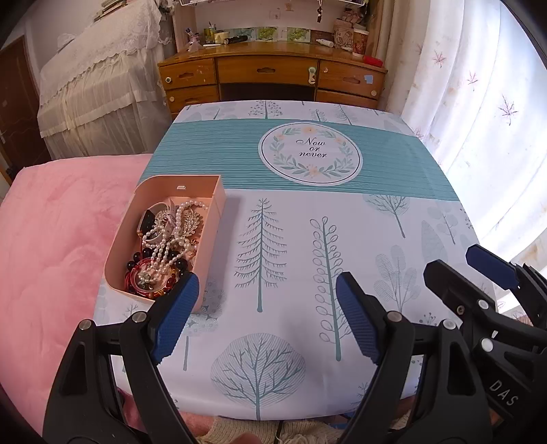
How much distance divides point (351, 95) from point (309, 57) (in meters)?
0.301

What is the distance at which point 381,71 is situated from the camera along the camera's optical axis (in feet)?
2.472

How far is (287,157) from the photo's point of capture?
38.0cm

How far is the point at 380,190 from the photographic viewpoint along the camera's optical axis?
33.5 centimetres

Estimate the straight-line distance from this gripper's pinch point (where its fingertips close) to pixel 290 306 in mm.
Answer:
123

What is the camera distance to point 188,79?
90.9 cm

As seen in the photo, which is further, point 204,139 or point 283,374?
point 204,139

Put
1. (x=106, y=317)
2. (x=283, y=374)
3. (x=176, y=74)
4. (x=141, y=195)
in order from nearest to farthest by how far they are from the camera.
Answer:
(x=283, y=374) → (x=106, y=317) → (x=141, y=195) → (x=176, y=74)

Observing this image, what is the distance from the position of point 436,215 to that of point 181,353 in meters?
0.461

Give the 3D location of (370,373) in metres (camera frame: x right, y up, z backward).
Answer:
(0.119, -0.185, -0.171)

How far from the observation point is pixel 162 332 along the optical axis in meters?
0.068

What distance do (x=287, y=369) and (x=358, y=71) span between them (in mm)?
1144

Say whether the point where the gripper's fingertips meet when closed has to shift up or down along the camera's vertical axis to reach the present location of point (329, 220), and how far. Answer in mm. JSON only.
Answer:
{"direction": "up", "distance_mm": 27}

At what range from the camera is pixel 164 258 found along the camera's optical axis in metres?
0.243

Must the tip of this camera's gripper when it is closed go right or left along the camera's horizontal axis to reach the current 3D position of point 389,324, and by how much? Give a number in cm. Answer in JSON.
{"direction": "right", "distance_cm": 5.0}

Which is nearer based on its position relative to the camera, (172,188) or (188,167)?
(172,188)

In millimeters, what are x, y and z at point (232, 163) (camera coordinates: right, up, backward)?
(-65, 93, -371)

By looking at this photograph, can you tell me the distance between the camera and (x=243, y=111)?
49.7 centimetres

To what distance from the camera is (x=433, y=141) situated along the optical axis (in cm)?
51.6

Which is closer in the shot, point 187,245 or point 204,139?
point 187,245

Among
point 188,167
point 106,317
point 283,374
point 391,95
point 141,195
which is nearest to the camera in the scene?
point 283,374

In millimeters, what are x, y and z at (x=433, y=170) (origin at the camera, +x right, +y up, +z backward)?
(394, 105, -380)

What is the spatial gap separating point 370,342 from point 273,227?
0.750 ft

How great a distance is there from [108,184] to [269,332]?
0.651 metres

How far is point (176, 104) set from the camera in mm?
1044

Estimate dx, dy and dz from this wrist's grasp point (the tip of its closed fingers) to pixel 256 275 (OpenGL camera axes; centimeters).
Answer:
(-1.4, -4.0, -12.0)

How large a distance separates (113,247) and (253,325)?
0.204m
